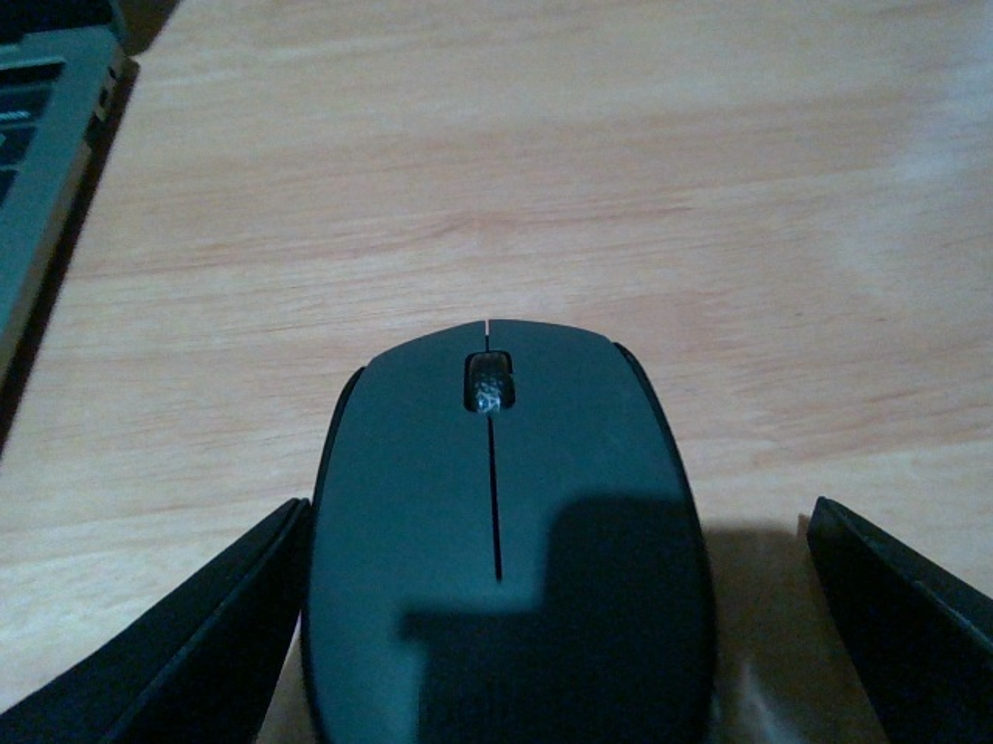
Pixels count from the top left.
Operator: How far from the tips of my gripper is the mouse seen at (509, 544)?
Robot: The fingertips are 2.0 cm from the mouse seen at (509, 544).
